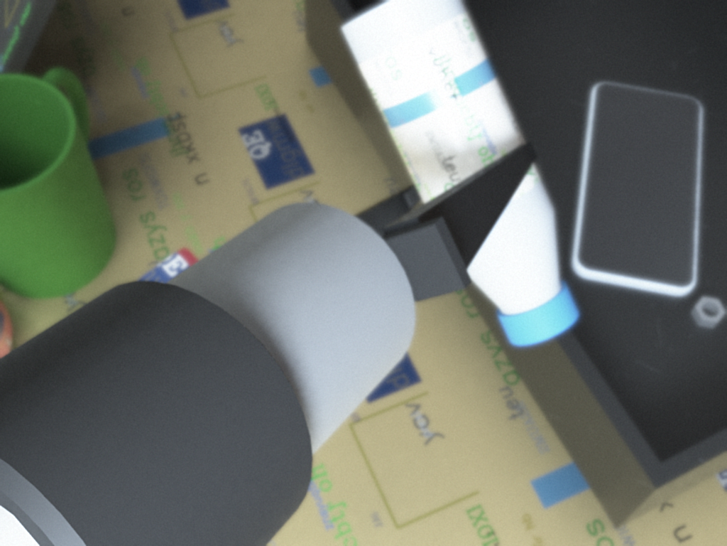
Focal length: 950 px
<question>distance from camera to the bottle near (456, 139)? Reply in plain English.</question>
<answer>The range from the camera to the bottle near (456, 139) is 34.6 centimeters.</answer>
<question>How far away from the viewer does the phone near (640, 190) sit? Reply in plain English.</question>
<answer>The range from the camera to the phone near (640, 190) is 62.6 centimeters.</answer>
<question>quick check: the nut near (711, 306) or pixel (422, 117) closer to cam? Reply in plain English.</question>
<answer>In this photo, of the nut near (711, 306) and pixel (422, 117), the one closer to the camera is pixel (422, 117).</answer>
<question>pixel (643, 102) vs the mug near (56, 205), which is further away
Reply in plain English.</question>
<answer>In terms of distance to the camera, between pixel (643, 102) and the mug near (56, 205) the larger belongs to pixel (643, 102).</answer>
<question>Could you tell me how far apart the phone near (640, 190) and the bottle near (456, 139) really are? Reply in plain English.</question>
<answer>distance from the phone near (640, 190) to the bottle near (456, 139) is roughly 31.7 centimeters</answer>
